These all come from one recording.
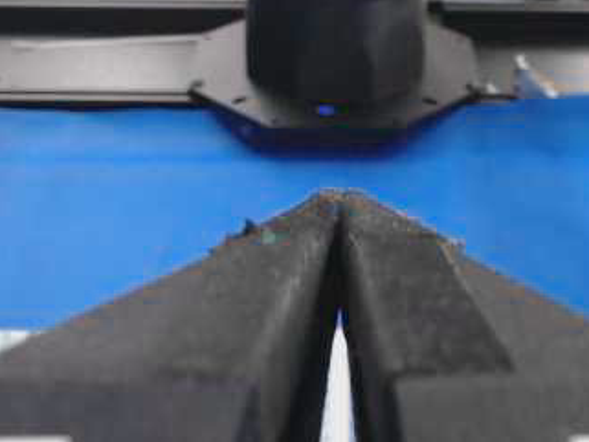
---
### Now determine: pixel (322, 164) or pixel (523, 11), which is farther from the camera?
pixel (523, 11)

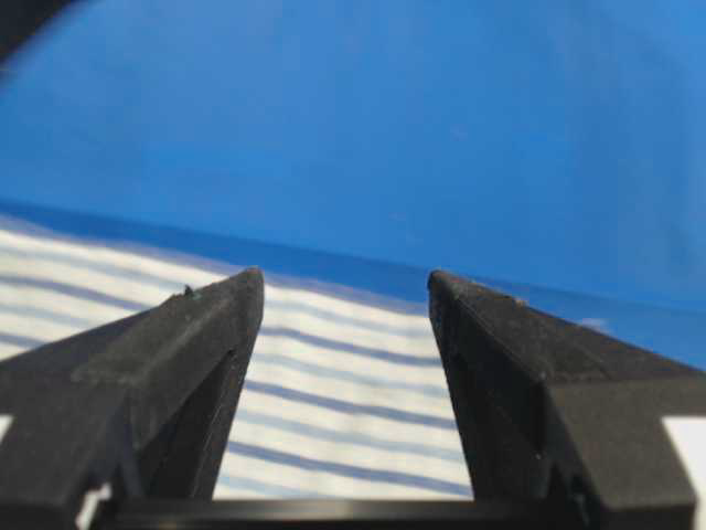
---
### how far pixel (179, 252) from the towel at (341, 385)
9.9 cm

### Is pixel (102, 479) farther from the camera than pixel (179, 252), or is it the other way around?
pixel (179, 252)

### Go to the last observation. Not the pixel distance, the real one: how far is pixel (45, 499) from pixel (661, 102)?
41.7 cm

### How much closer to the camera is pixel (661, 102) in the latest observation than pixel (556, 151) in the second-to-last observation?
34.3 cm

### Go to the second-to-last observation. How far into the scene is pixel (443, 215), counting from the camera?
68.9 cm

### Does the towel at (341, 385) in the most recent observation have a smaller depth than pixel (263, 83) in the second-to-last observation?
yes

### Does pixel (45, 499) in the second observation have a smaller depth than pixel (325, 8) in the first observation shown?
yes

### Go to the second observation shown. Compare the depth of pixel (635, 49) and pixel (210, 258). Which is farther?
pixel (635, 49)

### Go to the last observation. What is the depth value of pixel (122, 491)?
8.9 cm

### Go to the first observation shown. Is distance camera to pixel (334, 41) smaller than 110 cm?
yes

